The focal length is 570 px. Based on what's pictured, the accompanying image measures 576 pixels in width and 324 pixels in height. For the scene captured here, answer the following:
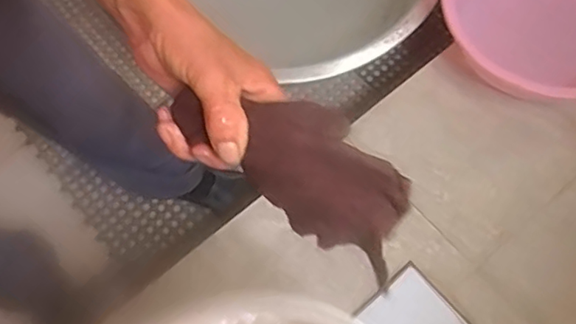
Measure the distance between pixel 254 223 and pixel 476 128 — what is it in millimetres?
376

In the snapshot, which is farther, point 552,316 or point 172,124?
point 552,316

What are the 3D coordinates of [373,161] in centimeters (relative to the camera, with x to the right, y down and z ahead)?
(4.9, 0.0, 32.7)

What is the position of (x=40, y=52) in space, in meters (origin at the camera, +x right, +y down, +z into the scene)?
(-0.232, -0.103, 0.544)

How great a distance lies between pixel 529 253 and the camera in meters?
0.834

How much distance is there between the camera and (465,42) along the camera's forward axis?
855 mm

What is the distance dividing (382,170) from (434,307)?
0.551 m

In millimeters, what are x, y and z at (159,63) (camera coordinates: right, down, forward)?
(-76, -59, 344)

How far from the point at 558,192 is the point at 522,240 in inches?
3.72

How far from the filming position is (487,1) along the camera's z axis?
908mm

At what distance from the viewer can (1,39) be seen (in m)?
0.516

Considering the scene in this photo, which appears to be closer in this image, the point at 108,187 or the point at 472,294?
the point at 472,294

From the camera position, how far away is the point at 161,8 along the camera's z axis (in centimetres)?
32.9

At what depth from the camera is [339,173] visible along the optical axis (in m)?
0.319

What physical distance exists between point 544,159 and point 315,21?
0.593 meters

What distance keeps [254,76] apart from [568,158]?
70.2cm

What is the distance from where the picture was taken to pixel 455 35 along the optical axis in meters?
0.865

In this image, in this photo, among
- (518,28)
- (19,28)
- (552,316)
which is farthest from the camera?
(518,28)

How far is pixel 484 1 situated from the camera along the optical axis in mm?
910

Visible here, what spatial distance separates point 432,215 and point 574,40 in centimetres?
33.8

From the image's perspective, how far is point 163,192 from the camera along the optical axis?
90.3 cm

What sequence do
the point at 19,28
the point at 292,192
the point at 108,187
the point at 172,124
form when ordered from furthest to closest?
the point at 108,187
the point at 19,28
the point at 172,124
the point at 292,192

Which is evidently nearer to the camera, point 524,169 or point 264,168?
point 264,168
